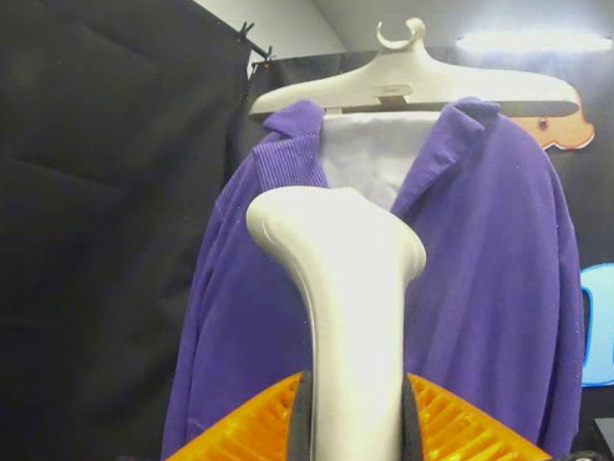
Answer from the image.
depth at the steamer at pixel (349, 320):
0.140 m.
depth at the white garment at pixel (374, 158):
0.380 m.
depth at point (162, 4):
0.922 m.
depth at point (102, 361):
0.759 m.
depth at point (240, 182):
0.410 m.
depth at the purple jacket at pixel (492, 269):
0.293 m.
